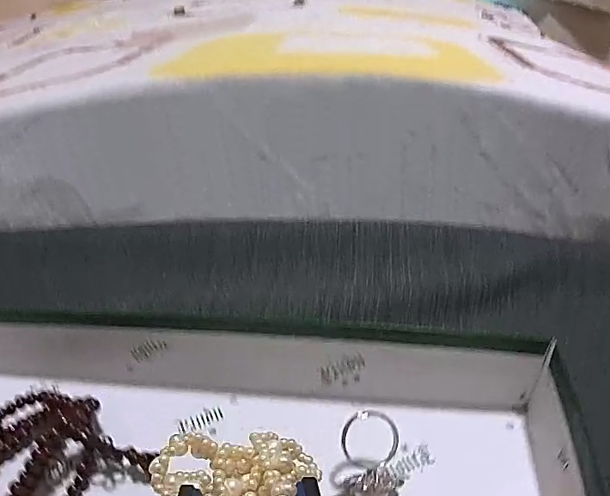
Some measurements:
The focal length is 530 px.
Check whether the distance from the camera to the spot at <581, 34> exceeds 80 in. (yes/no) no
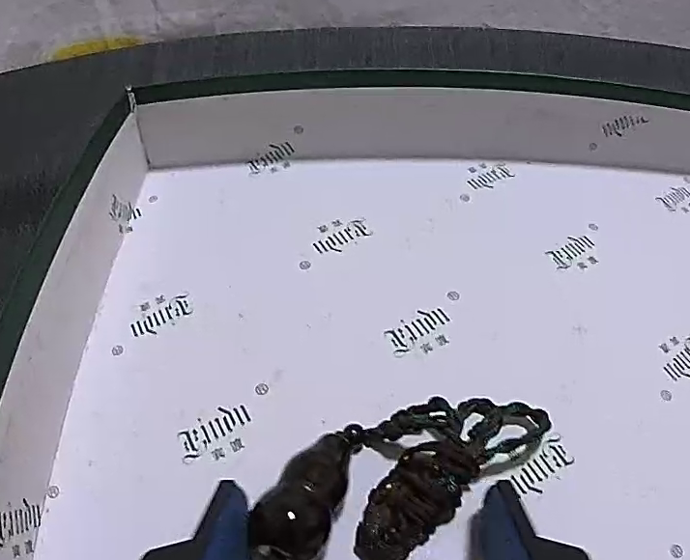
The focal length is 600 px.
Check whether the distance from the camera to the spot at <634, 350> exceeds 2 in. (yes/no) yes
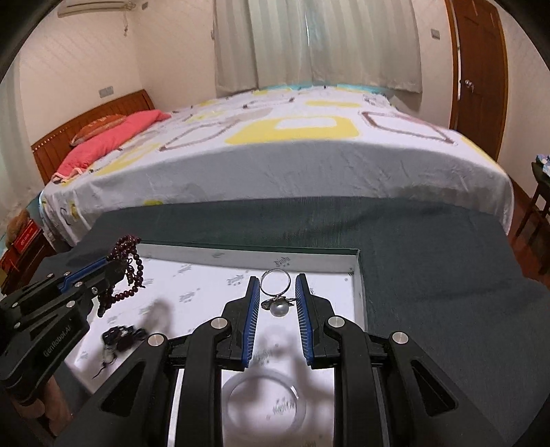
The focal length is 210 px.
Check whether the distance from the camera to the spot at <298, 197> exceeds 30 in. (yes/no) no
